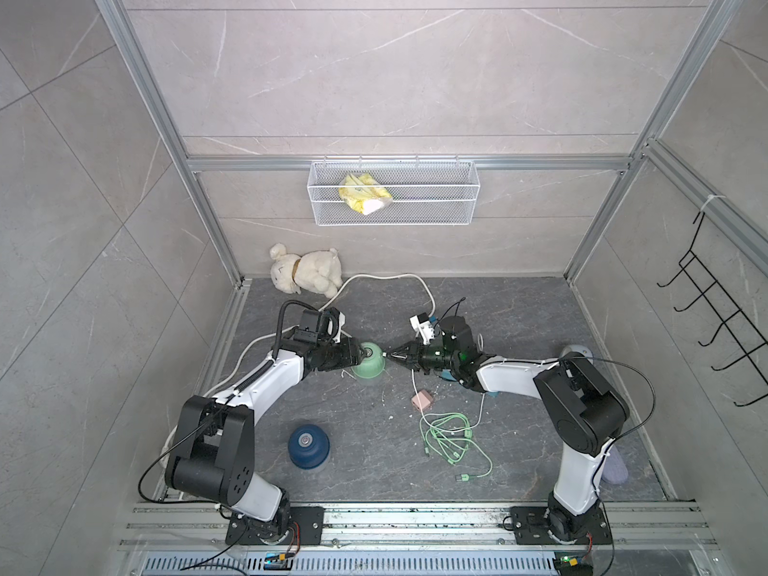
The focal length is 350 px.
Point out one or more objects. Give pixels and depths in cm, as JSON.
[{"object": "pink USB charger adapter", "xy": [423, 400], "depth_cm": 91.5}, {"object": "green USB cable", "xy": [449, 434], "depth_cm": 88.0}, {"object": "black wire hook rack", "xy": [723, 323], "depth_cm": 69.9}, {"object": "aluminium base rail", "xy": [655, 524], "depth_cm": 76.3}, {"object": "white plush teddy bear", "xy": [316, 271], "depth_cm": 111.0}, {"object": "yellow packet in basket", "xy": [361, 191], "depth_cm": 87.0}]
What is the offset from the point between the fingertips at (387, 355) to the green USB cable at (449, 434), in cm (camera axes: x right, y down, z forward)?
15.6, 19.5, -1.0
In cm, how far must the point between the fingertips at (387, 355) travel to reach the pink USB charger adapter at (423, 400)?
15.4
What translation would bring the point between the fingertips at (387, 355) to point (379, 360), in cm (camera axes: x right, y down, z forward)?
-1.8, 1.2, 0.4
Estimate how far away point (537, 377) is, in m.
0.538
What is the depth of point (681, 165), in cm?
79.3
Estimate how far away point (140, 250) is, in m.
0.796
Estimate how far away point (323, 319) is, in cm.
74.0
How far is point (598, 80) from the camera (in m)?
0.799
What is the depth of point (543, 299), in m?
1.176
